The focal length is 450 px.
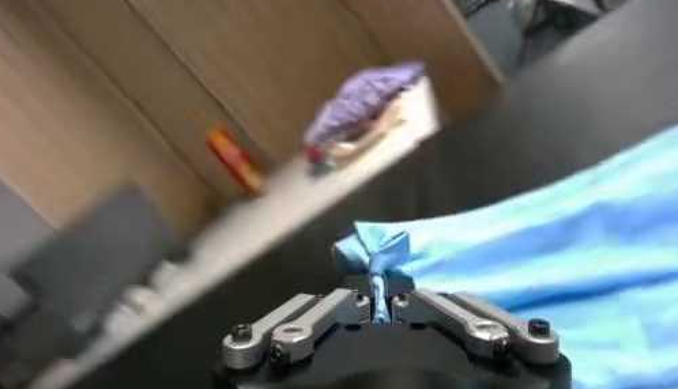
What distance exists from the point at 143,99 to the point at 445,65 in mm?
1167

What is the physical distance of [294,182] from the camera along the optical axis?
102.1 cm

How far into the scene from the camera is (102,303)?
1.197 meters

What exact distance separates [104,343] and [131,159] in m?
0.865

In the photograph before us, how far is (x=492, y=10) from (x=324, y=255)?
5.370m

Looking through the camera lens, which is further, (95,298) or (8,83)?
(8,83)

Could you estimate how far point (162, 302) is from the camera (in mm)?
987

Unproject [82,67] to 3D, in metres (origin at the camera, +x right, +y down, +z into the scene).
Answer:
(-0.951, -0.473, 1.671)

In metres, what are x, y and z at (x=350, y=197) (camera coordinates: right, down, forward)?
(0.018, 0.004, 0.658)

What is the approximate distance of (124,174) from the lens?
172.9 cm

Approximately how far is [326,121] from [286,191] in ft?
0.696

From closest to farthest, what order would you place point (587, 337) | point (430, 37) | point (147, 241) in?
point (587, 337) < point (430, 37) < point (147, 241)

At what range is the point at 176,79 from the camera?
4.709 feet

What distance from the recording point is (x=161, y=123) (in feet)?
5.730

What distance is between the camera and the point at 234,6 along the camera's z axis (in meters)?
1.306

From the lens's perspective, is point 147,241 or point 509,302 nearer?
point 509,302

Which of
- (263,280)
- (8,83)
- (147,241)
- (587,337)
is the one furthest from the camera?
(8,83)

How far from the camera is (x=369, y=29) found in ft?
4.405

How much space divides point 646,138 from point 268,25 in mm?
1212

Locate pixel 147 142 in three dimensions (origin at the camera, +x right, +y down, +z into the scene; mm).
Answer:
(-753, -208, 1786)

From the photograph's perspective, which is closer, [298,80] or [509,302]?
[509,302]

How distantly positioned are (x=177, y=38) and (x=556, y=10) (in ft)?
9.140

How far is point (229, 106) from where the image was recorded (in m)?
1.402
